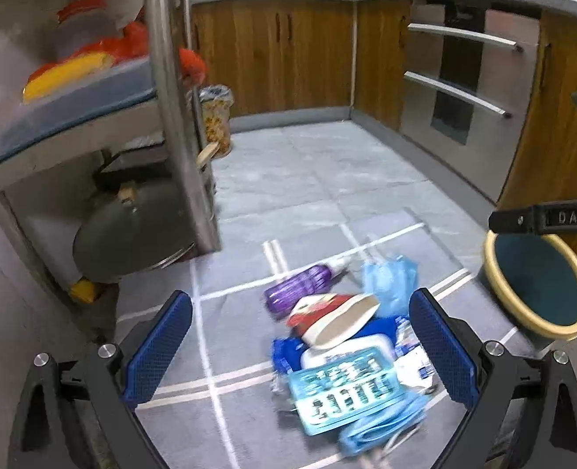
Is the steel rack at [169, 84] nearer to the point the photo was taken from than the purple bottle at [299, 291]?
yes
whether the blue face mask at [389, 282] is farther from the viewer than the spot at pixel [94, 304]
no
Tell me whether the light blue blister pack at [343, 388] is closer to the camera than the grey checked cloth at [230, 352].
yes
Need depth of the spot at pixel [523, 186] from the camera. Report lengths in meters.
About 0.551 meters.
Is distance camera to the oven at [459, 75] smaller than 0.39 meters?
no
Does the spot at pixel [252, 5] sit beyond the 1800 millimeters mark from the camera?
no
